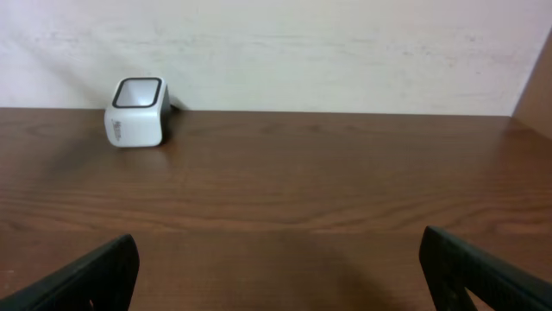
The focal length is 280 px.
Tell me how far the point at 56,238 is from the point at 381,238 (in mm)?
353

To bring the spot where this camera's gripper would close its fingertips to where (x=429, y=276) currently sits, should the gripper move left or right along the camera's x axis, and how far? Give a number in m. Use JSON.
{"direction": "right", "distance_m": 0.051}

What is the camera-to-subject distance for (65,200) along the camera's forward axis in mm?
350

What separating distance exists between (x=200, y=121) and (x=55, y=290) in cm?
50.6

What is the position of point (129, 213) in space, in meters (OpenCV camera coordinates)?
(-0.172, 0.071, 0.332)

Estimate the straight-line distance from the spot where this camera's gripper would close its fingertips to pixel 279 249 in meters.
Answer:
0.207

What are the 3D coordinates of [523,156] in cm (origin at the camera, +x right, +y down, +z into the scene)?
(41.7, 0.4, 46.1)

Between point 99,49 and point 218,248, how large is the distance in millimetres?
470

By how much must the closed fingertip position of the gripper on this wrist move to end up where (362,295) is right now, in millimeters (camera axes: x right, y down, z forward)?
(80, 91, 154)

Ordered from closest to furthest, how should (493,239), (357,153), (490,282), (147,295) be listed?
(490,282)
(147,295)
(493,239)
(357,153)

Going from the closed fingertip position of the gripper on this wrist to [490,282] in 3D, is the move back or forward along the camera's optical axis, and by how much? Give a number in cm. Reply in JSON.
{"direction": "back", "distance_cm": 3.0}

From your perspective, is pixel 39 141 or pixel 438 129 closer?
pixel 39 141

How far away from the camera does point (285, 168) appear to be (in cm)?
42.0

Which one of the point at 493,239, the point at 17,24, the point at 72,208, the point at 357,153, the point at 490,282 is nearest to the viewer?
the point at 490,282

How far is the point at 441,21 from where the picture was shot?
51.3 centimetres

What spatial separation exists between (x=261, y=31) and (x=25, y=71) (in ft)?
1.564

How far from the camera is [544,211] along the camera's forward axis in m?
0.346

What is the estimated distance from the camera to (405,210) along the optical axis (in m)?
0.343

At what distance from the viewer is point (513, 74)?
563mm

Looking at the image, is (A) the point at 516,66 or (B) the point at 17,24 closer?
(B) the point at 17,24

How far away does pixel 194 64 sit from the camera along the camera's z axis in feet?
1.790

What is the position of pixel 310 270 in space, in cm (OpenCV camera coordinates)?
(3.5, 11.2, 27.0)

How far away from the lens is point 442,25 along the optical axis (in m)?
0.517

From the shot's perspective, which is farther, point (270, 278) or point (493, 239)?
point (493, 239)

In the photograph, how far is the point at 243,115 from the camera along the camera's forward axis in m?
0.578

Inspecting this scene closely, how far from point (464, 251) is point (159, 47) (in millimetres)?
576

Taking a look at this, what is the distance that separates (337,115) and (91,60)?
1.645 ft
